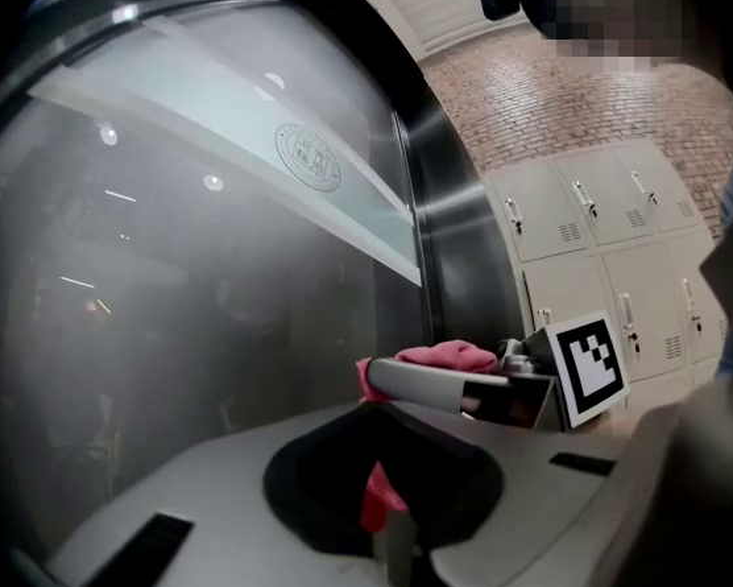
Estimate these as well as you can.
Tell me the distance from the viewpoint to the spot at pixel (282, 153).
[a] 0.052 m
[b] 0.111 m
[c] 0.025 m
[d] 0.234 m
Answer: d
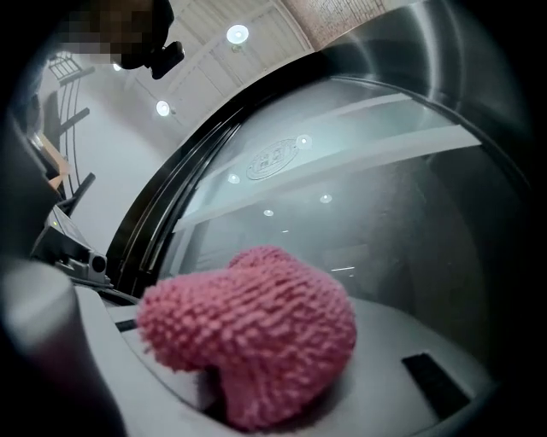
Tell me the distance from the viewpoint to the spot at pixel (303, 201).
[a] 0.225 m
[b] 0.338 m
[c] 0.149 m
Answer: c
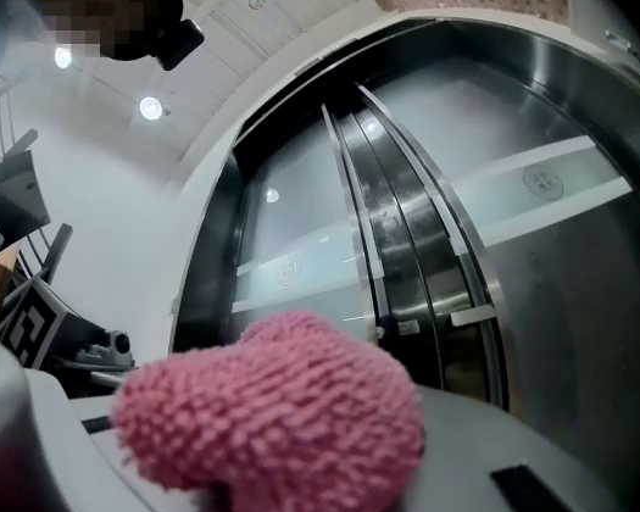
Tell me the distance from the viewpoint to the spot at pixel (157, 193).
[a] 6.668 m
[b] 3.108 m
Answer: b
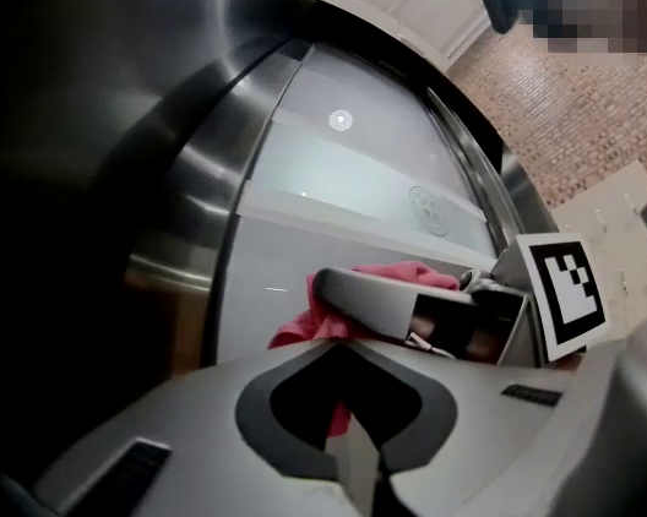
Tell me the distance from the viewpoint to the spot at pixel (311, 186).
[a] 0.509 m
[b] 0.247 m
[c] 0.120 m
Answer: b
